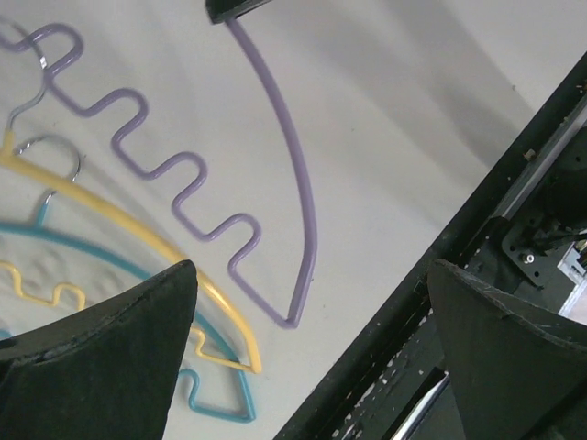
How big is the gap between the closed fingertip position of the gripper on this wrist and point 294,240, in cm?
22.3

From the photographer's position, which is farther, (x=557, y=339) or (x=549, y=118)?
(x=549, y=118)

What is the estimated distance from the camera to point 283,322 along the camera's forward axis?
0.362m

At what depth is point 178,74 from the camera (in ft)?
1.210

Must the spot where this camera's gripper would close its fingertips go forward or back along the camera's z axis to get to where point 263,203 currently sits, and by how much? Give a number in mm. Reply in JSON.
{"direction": "forward", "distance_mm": 221}

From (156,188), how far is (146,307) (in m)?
0.264

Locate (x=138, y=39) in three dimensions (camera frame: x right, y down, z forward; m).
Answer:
(-0.141, -0.164, 0.365)

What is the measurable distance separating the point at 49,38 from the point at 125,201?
0.511ft

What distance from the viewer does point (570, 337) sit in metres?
0.072

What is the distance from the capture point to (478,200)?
42.4cm

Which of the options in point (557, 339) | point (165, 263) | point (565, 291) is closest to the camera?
point (557, 339)

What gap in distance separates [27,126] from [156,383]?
12.51 inches

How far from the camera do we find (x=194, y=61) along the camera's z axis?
373 millimetres

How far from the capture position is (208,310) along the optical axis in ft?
1.150

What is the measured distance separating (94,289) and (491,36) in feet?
1.600

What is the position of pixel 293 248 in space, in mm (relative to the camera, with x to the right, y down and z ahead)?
(1, 27, 371)

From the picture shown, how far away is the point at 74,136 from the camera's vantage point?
1.139ft

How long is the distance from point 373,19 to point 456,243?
254mm

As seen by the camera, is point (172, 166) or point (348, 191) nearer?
point (172, 166)

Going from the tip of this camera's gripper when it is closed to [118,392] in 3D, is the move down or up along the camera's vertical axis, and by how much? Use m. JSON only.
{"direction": "down", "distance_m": 0.022}

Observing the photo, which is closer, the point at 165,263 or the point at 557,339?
the point at 557,339

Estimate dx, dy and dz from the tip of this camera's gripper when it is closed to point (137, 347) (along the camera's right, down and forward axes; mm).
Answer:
(-47, 14, -47)

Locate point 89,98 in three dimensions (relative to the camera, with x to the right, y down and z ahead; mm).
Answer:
(-177, -106, 353)

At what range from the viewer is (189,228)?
35.5 cm

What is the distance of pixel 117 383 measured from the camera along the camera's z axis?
93mm

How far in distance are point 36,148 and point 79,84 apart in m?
0.066

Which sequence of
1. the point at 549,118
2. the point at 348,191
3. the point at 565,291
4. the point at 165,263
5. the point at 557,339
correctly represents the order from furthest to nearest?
the point at 549,118 → the point at 565,291 → the point at 348,191 → the point at 165,263 → the point at 557,339
